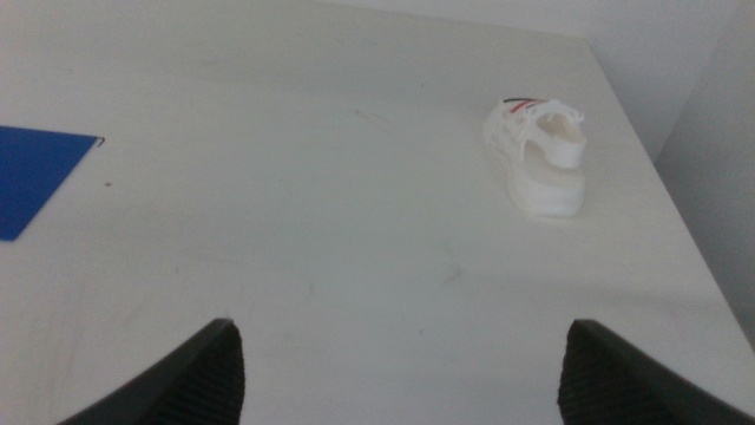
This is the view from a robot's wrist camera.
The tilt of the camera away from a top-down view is 50°.
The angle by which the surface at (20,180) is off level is 0°.
